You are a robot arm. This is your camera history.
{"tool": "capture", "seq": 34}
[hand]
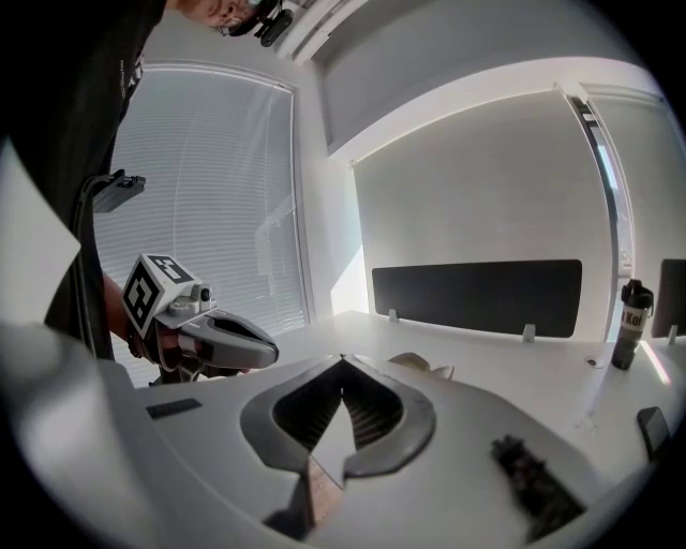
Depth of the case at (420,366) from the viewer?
14.2 in
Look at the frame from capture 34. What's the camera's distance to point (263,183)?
27.7 in
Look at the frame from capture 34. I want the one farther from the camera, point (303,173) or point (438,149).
Point (303,173)
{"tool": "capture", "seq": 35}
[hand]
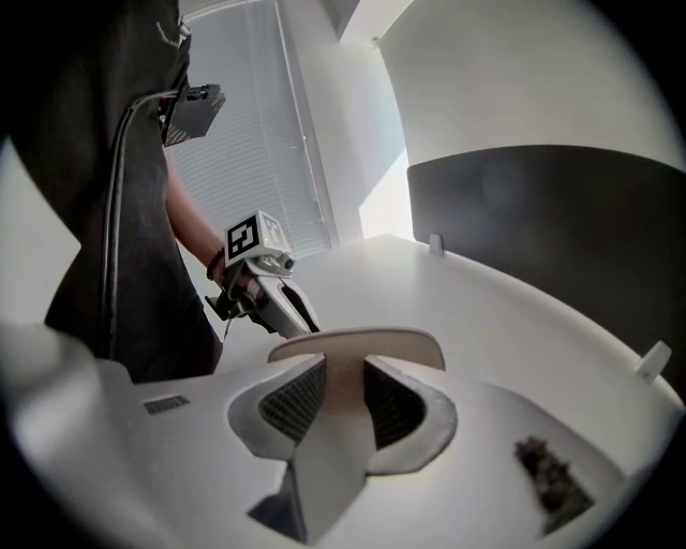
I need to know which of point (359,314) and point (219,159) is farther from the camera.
Point (219,159)
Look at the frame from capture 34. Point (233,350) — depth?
5.3 in
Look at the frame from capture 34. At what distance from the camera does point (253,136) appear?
25.7 in
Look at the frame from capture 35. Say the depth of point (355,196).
25.6 in
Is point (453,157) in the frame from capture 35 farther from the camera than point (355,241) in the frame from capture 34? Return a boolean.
False
